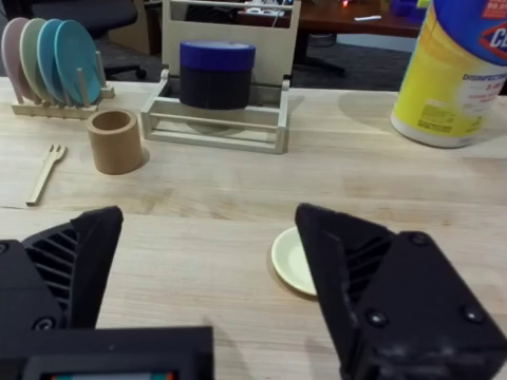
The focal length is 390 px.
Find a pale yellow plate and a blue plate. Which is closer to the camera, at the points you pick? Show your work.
Pale yellow plate: at (289, 262), depth ≈ 35.2 cm
Blue plate: at (50, 27), depth ≈ 50.0 cm
Depths: 35.2 < 50.0
Closer: pale yellow plate
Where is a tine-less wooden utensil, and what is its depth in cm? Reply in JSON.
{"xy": [57, 149], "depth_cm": 49.3}
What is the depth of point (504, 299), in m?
0.329
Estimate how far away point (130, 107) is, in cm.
58.5
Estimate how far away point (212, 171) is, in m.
0.463
